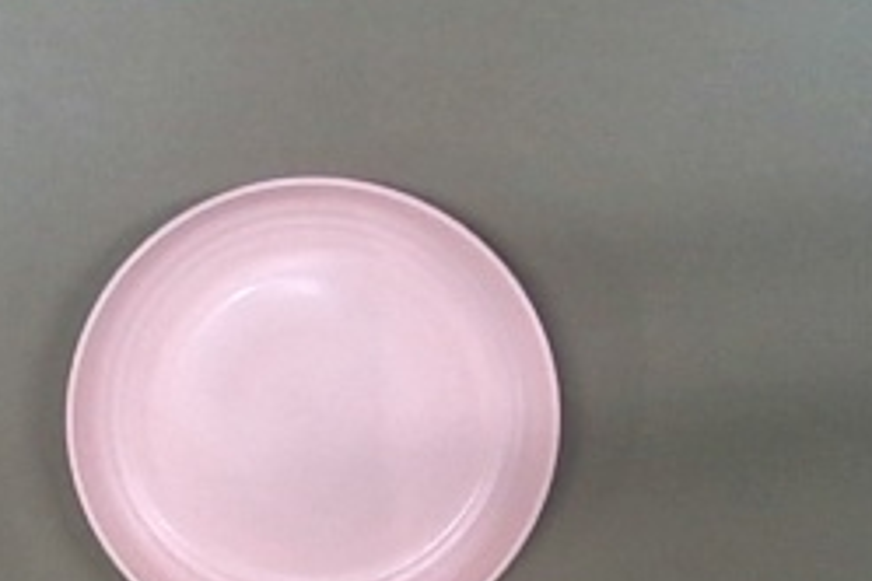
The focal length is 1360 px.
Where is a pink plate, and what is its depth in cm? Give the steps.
Location: (313, 383)
Endpoints: (68, 420), (558, 420)
Size in pixels = 558 - 68 = 490 px
Physical size ~ 19.9 cm
Depth = focal length * physical size / size in pixels = 1360 * 19.9 / 490 = 55.2 cm
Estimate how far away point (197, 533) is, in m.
0.57
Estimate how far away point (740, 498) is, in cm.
57.3
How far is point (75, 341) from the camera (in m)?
0.56
